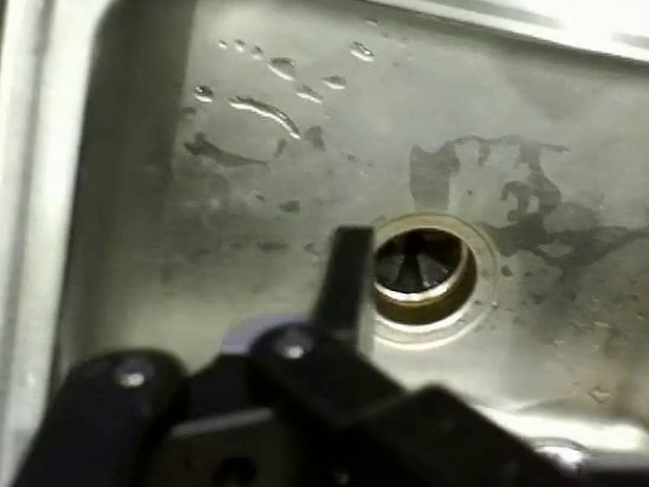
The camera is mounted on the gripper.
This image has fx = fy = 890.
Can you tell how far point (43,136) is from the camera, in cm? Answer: 48.3 cm
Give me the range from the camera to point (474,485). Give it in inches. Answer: 3.3 in
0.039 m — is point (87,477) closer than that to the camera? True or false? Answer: false
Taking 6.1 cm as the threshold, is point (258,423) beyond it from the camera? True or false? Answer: true
